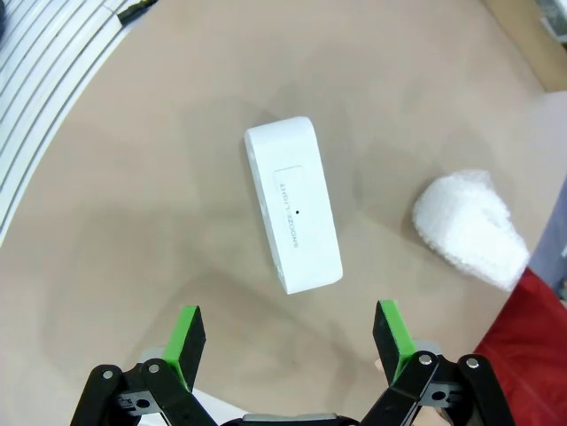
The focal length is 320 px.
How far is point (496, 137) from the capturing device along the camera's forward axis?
13.94 inches

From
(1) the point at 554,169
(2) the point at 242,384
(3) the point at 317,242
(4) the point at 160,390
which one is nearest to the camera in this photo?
(4) the point at 160,390

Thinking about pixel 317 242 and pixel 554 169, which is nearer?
pixel 317 242

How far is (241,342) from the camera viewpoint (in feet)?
1.042

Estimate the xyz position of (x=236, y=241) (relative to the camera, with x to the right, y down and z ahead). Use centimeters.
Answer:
(-4.4, 2.1, 30.1)

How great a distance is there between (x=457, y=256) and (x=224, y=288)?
225mm

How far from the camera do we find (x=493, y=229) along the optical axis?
0.266m

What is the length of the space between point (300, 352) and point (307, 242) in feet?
0.528

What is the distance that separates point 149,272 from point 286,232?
14.6cm

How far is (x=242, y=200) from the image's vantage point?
296 millimetres

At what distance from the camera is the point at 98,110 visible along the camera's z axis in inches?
9.94

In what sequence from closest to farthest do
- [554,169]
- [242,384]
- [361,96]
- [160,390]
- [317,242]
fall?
[160,390]
[317,242]
[361,96]
[242,384]
[554,169]

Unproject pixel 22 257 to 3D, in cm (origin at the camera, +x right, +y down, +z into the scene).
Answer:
(-26.9, 3.9, 25.3)

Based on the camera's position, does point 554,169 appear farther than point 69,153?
Yes

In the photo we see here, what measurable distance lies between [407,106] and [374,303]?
220 mm

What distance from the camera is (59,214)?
10.15 inches

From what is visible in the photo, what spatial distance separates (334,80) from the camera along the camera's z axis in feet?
0.974

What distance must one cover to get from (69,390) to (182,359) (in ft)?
1.037

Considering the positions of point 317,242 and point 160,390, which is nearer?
point 160,390

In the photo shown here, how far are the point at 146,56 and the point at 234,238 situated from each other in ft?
0.632

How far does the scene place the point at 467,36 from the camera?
1.061ft

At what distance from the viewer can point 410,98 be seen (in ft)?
1.043

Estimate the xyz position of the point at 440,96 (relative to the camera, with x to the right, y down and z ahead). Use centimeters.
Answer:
(18.2, -14.3, 32.6)
